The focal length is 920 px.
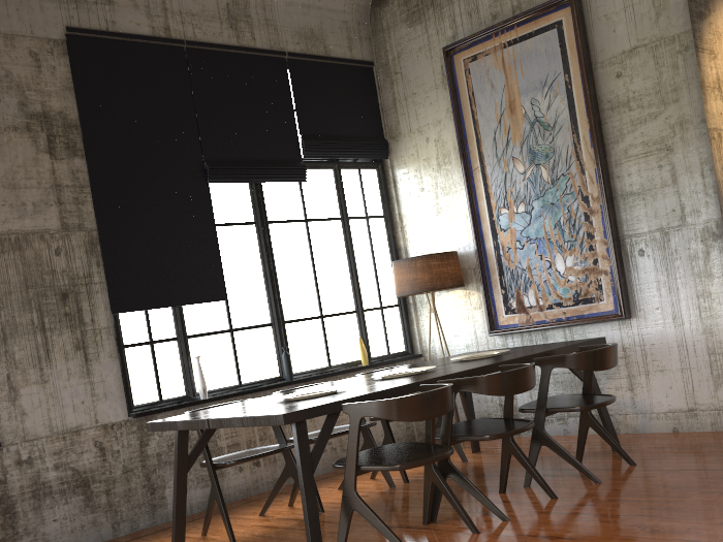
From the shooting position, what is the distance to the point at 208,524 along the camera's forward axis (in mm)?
7057

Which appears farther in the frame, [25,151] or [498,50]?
[498,50]

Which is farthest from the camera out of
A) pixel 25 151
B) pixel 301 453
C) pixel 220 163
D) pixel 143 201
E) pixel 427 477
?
pixel 220 163

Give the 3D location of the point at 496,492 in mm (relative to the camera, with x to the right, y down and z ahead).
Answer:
(1043, 1716, 6983)

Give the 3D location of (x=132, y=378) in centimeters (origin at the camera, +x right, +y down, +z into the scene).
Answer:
(-203, 95, 807)

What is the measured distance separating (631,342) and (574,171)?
172 cm

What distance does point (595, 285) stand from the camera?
8.83 metres

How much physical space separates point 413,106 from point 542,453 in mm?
4194

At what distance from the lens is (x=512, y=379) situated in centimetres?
617

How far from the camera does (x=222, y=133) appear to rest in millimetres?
9082

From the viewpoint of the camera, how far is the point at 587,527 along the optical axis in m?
5.56

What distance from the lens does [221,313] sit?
8.84 meters

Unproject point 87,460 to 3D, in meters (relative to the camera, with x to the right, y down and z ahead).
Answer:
(-2.29, 1.58, 7.54)

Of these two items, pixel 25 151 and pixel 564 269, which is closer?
pixel 25 151

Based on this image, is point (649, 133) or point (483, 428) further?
point (649, 133)

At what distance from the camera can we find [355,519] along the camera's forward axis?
682 centimetres

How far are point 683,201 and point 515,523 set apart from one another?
3.72m

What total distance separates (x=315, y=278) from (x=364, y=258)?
2.58 ft

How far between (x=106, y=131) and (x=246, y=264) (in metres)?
1.86

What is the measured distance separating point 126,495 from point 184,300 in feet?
6.03

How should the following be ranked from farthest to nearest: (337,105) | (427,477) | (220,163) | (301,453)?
1. (337,105)
2. (220,163)
3. (427,477)
4. (301,453)

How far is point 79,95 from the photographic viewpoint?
807 centimetres

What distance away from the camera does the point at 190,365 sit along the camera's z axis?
8463 mm
